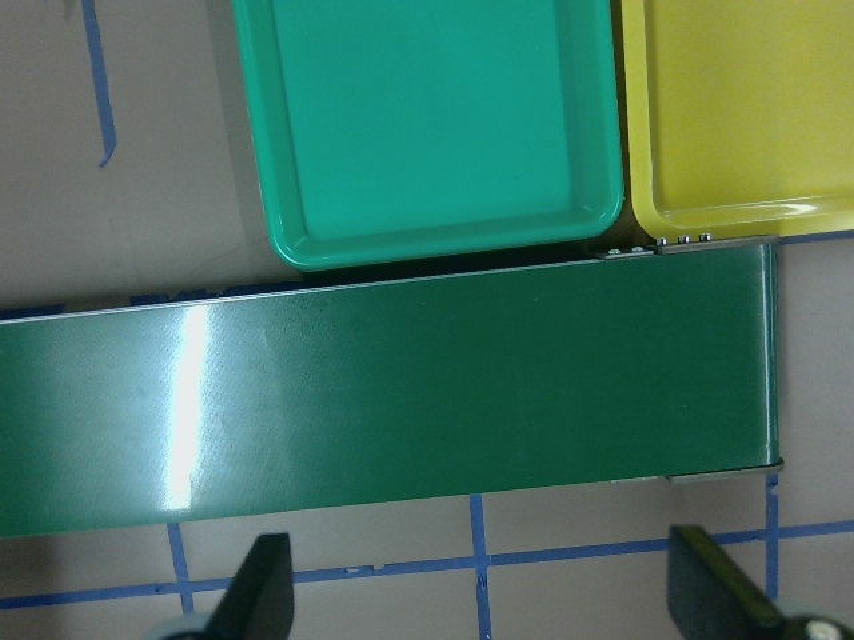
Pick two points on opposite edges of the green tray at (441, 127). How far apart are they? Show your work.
Real size ≈ 25.1 cm
Edges: (254, 136), (616, 110)
Size in pixels = √((616 − 254)² + (136 − 110)²) = 363 px
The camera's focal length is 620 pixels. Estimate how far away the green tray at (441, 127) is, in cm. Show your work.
Distance from the camera = focal length × real size / size in pixels = 620 × 25.1 / 363 = 42.9 cm
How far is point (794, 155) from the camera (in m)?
0.453
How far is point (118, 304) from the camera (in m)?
0.476
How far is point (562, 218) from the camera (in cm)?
45.2
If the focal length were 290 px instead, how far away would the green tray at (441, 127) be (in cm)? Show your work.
Distance from the camera = focal length × real size / size in pixels = 290 × 25.1 / 363 = 20.1 cm
